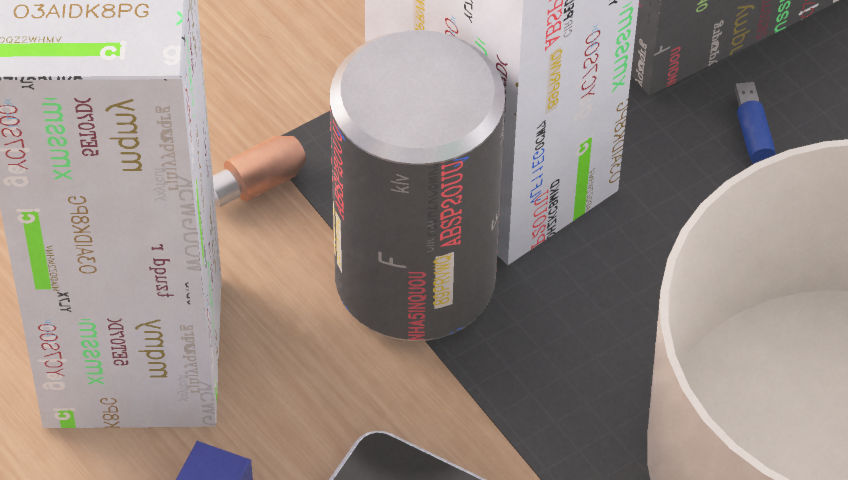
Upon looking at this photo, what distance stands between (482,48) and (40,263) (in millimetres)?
188

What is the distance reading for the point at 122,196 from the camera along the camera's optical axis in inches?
36.08

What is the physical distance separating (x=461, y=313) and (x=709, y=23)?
0.180 m

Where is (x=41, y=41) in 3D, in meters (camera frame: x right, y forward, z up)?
(-0.128, 0.875, 0.066)

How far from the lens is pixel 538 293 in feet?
3.526

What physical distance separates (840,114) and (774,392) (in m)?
0.154

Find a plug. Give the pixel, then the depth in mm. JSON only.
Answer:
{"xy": [258, 169], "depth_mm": 1090}

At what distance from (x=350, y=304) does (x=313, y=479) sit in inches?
3.05

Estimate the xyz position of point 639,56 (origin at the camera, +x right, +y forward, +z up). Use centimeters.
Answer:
(9.3, 113.0, 7.9)

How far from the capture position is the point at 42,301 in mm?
965

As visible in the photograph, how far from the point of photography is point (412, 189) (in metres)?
0.976

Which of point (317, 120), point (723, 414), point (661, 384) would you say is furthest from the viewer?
point (317, 120)

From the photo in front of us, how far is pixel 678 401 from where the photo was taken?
941 mm

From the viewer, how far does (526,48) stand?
0.978 metres

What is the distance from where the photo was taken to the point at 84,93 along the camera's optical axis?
0.872m

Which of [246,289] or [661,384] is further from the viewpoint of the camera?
[246,289]

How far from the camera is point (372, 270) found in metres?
1.025

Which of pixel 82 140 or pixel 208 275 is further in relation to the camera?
pixel 208 275
